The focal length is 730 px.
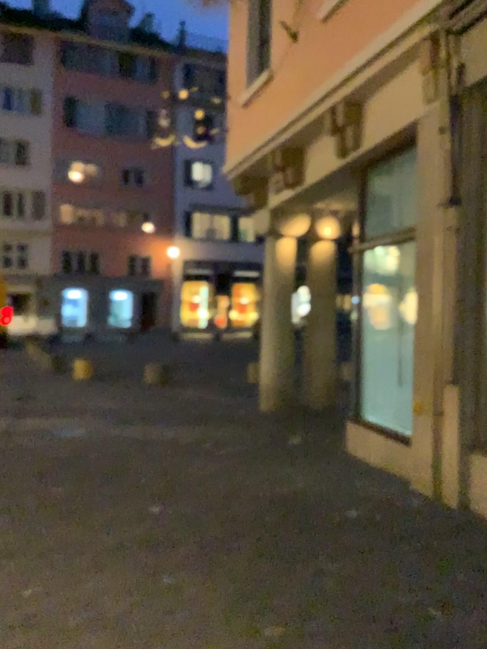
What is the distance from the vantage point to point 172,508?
503 cm

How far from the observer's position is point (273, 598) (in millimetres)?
3399

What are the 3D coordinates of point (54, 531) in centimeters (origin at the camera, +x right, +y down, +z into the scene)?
(-115, 126, 450)

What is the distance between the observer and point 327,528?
452 cm

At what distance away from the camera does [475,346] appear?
4898mm

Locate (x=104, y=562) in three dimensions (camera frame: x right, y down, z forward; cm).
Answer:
(-74, 127, 394)

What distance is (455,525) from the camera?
15.0ft

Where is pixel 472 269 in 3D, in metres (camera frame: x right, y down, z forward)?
(1.55, -0.38, 4.90)

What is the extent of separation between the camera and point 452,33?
4.92m

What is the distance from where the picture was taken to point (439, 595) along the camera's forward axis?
3390 millimetres

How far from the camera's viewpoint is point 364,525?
4.58m

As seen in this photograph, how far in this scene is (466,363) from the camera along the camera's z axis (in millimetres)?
4906
